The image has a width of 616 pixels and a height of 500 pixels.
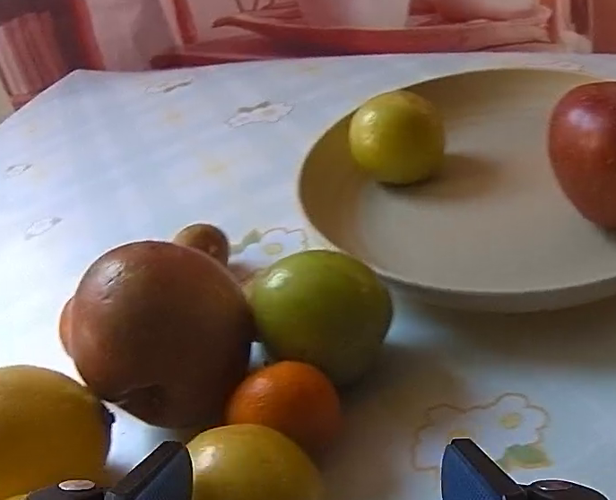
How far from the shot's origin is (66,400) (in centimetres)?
20.5

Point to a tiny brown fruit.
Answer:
(203,237)

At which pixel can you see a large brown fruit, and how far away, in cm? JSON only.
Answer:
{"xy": [157, 332], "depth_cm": 20.7}

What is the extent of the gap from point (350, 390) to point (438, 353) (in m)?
0.04

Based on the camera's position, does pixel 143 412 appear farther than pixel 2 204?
No

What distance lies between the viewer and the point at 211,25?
683 millimetres

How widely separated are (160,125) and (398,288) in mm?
290

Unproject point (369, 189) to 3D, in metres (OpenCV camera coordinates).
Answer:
(0.030, -0.030, 0.330)

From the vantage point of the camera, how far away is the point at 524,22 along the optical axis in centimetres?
55.0

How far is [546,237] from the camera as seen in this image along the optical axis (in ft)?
0.89

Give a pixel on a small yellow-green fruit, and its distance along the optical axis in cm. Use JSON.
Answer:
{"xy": [395, 136], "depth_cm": 31.2}

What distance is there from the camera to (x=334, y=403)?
20.5 centimetres

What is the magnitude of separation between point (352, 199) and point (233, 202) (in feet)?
0.24

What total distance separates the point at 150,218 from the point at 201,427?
169 mm

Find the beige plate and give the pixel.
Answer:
(525, 280)

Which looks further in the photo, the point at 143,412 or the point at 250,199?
the point at 250,199

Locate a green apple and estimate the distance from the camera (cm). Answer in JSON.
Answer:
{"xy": [318, 311], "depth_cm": 21.7}

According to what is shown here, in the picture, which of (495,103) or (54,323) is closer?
(54,323)

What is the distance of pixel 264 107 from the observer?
0.46 meters

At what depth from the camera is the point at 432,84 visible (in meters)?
0.37

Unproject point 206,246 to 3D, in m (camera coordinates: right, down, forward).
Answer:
(-0.045, -0.002, 0.295)

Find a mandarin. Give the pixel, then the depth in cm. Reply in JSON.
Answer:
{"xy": [283, 402], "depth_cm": 19.9}

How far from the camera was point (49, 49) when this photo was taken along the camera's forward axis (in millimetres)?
760
